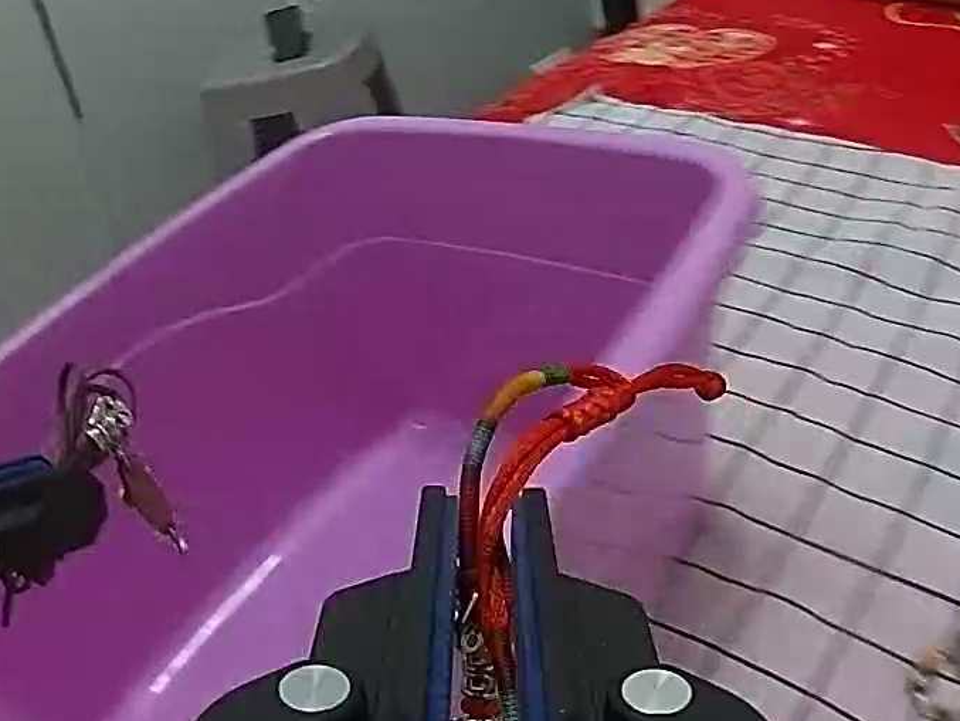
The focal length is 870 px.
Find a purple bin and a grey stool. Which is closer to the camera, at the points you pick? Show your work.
Purple bin: at (318, 328), depth: about 47.2 cm
Grey stool: at (263, 104), depth: about 142.9 cm
Compare the depths: 47.2 < 142.9
Answer: purple bin
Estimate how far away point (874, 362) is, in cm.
49.8
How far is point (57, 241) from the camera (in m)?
1.562
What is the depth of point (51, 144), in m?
1.492
